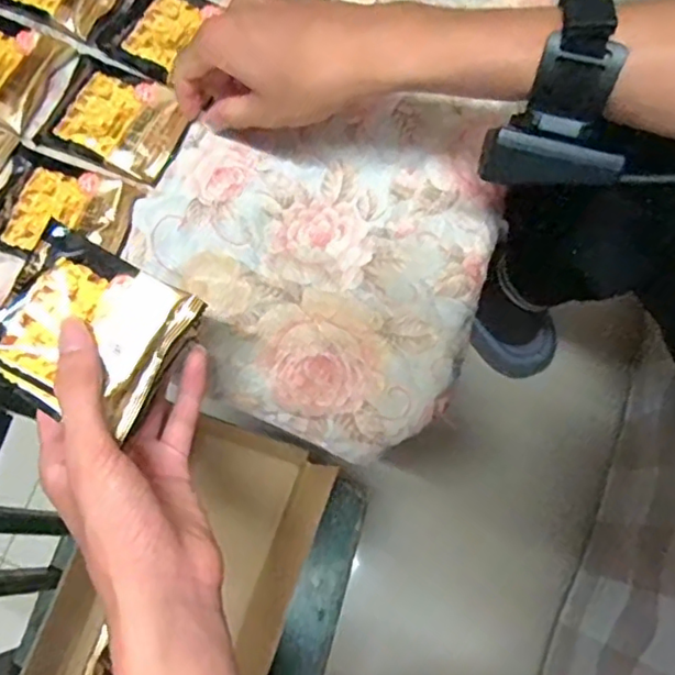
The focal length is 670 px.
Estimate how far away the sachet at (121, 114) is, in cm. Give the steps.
Endpoints: (60, 101), (180, 144)
Actual size ≈ 8.9 cm
Apparent size = √((180 - 60)² + (144 - 101)²) = 127 px
Depth = focal length · actual size / apparent size = 670 · 8.9 / 127 = 47.0 cm
